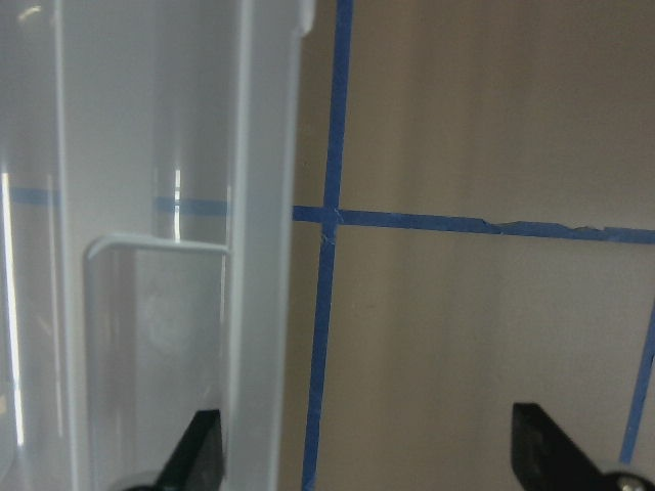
Give me the depth of pixel column 419, row 395. Reply in plain English. Roughly 0.345 m.
Please estimate how far pixel column 413, row 208 lies from pixel column 631, row 189. Reply in plain English. That's roughly 0.150 m.
Find the distance between pixel column 190, row 415 and the camera. Reply in plain English. Around 0.339 m.
distance from camera to pixel column 469, row 356? Reply in plain English. Depth: 0.341 m.
Is pixel column 107, row 249 less than 0.7 m from the camera? Yes or no? Yes.
Along the viewing direction, how far away is pixel column 413, row 208? Reply in plain English. 0.318 m or so.
Compute the depth of pixel column 631, row 189 in camera coordinates. Reply in plain English. Estimated at 0.323 m.
